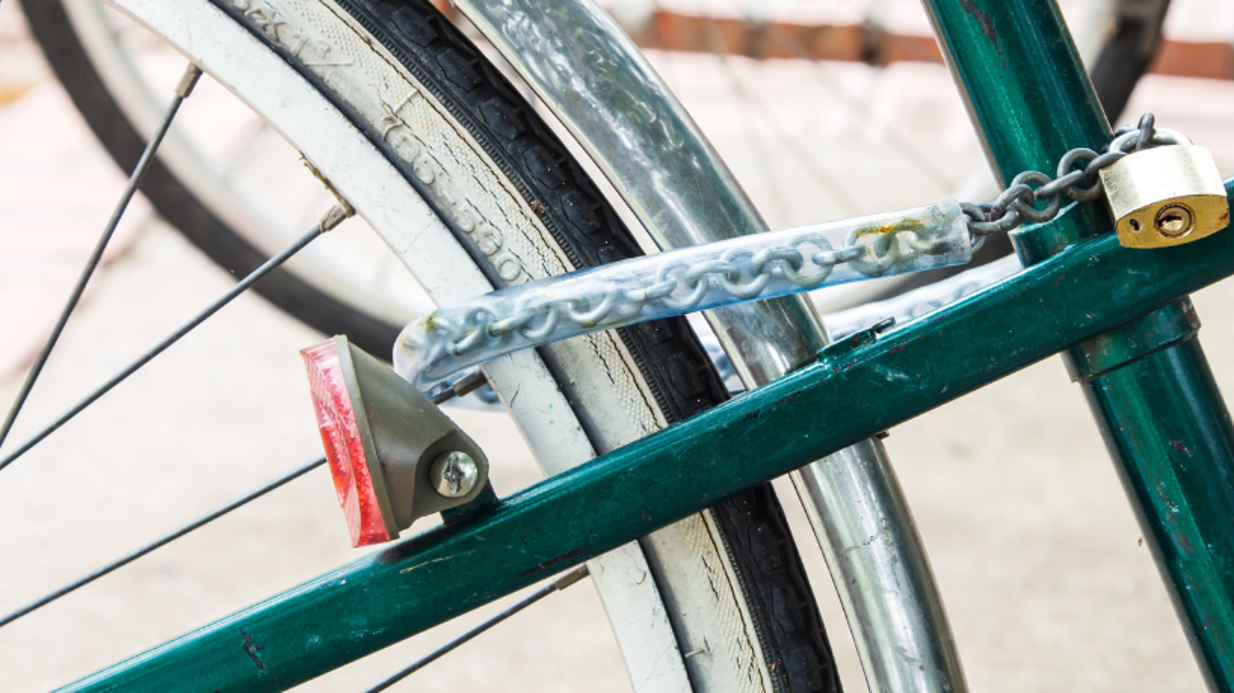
Operator: Depth of the plastic sheathed chain at (x=733, y=272) from the viewer in mm?
Robot: About 571 mm
Operator: How far does the brass padlock at (x=1163, y=190) sit from the red rear reflector at (x=343, y=444) in mm?
Robot: About 247 mm
Operator: What's the camera depth reading for the spot at (x=1171, y=390) in mm?
Robot: About 600 mm
Operator: Depth estimate for the brass padlock at (x=1163, y=190), please. [mm]
Robot: About 560 mm
Operator: How far does the red rear reflector at (x=343, y=444) lie from the point of view of this shot in mm?
Robot: About 582 mm
